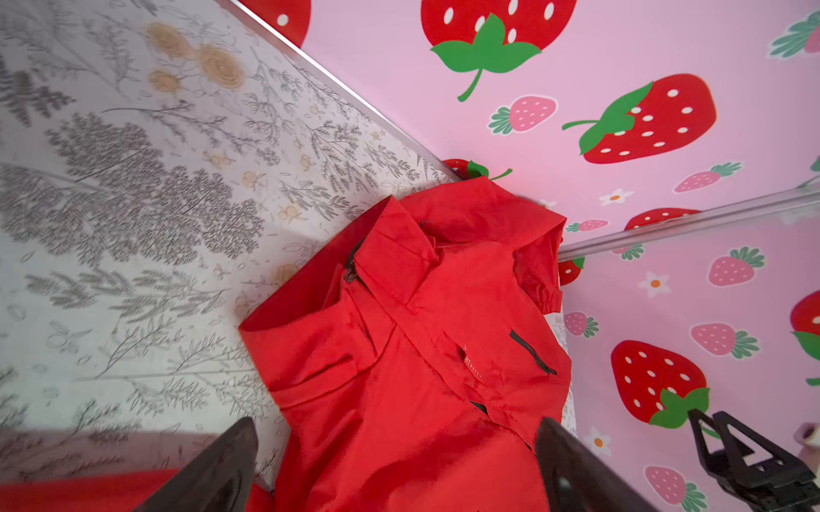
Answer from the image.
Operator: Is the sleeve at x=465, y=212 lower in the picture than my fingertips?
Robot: no
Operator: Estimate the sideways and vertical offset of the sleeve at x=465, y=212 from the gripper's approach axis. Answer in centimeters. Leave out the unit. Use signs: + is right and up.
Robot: (10.1, -5.2)
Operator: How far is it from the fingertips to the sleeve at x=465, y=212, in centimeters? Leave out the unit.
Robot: 39.6
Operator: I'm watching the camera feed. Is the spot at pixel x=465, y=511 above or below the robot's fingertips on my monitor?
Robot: below
